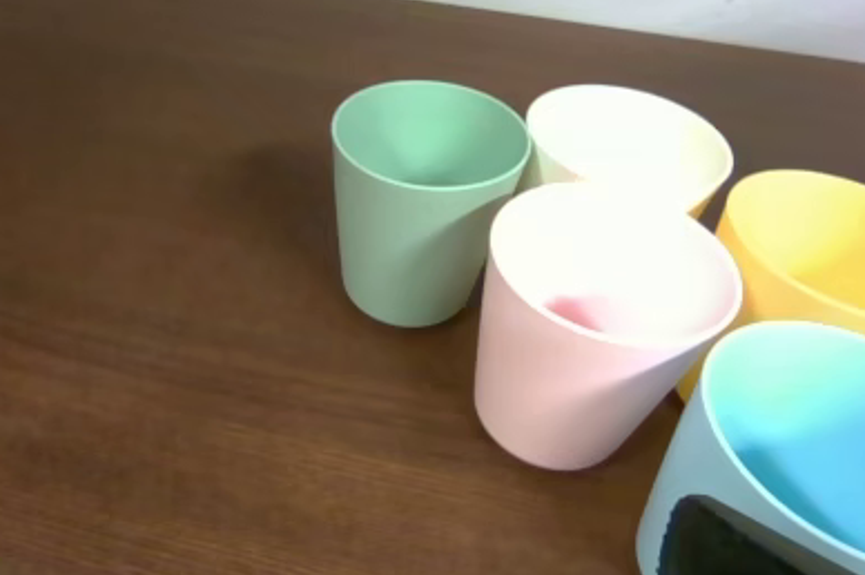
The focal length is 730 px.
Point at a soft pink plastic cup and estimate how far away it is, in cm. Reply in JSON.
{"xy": [614, 293], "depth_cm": 27.0}
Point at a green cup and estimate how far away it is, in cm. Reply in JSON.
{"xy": [429, 137], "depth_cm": 31.1}
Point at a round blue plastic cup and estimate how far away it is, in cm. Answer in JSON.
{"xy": [837, 440], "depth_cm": 22.0}
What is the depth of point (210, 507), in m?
0.252
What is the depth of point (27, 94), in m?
0.446
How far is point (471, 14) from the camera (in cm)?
56.1
